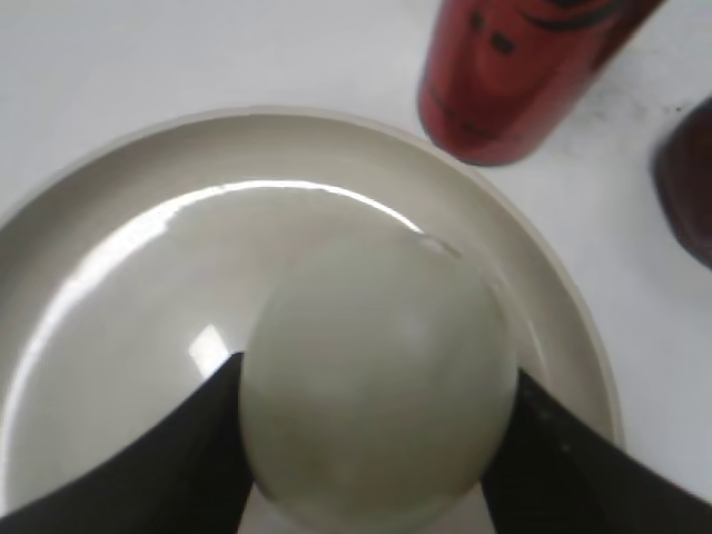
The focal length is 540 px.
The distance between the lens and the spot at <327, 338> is 3.6 inches.
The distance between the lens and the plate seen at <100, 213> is 6.6 inches.
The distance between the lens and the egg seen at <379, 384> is 3.5 inches.
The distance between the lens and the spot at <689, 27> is 8.4 inches.
